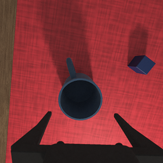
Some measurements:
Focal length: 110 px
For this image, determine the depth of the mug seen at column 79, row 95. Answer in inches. ~10.0 inches
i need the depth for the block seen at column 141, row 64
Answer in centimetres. ~21.6 centimetres
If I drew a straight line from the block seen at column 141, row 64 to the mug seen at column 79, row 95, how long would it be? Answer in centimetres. ~14.5 centimetres
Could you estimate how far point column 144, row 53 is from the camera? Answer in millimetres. ~249 millimetres
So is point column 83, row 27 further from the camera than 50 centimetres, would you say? no
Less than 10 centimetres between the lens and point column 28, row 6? no
